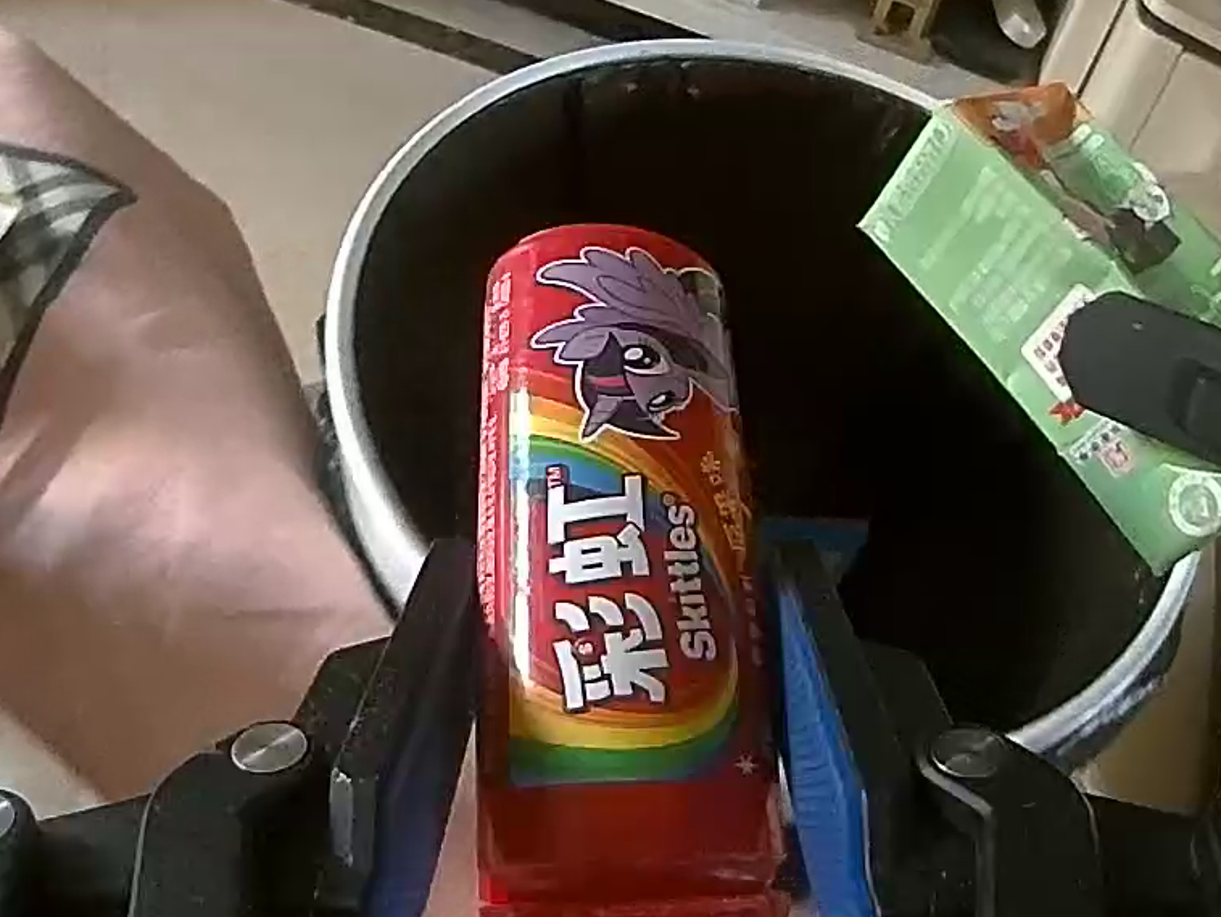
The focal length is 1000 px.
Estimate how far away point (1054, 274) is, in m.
0.14
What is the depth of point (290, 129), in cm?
98.1
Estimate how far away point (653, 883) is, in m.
0.09
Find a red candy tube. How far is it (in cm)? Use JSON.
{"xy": [622, 735], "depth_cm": 9.2}
